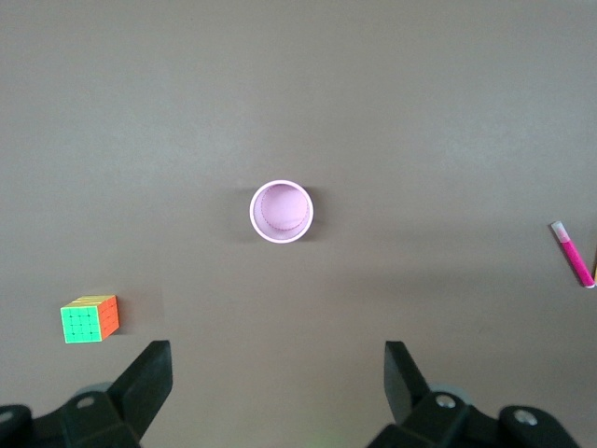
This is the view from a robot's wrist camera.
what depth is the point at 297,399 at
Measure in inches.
Approx. 26 in

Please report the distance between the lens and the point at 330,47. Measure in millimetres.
Approx. 574 mm

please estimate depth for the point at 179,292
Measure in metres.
Approx. 0.63 m

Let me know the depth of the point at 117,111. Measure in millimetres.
Approx. 587 mm

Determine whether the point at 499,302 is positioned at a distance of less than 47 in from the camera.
Yes

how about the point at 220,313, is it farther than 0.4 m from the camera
Yes

